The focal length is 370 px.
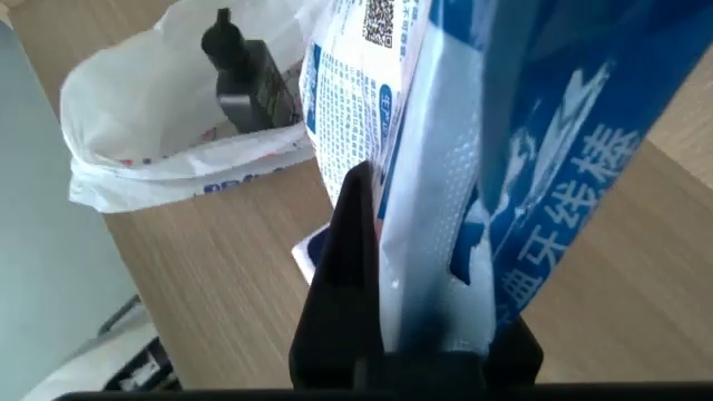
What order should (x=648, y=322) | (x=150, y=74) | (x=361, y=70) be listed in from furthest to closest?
(x=150, y=74) → (x=648, y=322) → (x=361, y=70)

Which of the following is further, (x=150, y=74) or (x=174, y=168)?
(x=150, y=74)

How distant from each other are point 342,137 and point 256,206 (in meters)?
0.240

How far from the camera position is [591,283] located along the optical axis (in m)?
0.297

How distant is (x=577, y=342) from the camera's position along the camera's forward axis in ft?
0.930

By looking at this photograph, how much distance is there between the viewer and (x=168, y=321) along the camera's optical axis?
327 mm

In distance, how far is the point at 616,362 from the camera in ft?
0.904

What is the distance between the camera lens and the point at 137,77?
37.0cm

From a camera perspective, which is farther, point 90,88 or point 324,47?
point 90,88

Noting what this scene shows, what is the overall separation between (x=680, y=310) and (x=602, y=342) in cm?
6.6

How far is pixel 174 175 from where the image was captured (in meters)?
0.289

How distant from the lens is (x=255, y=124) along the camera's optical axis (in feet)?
1.046

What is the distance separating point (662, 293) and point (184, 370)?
39.6 centimetres

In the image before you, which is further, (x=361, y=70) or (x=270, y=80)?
(x=270, y=80)

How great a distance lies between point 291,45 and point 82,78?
0.196 m

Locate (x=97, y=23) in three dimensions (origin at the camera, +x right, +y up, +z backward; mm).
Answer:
(-345, 233, -483)

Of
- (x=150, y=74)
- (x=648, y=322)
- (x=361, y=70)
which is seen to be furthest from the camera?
(x=150, y=74)

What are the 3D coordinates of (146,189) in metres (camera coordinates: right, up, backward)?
(-0.184, 0.008, -0.318)

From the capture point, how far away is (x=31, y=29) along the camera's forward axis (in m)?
0.495

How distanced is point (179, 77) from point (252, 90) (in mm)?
147

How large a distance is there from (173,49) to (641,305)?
50.2 centimetres

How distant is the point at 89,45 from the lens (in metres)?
0.469

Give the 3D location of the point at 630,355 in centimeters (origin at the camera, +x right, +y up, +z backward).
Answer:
(20.8, -12.0, -27.6)
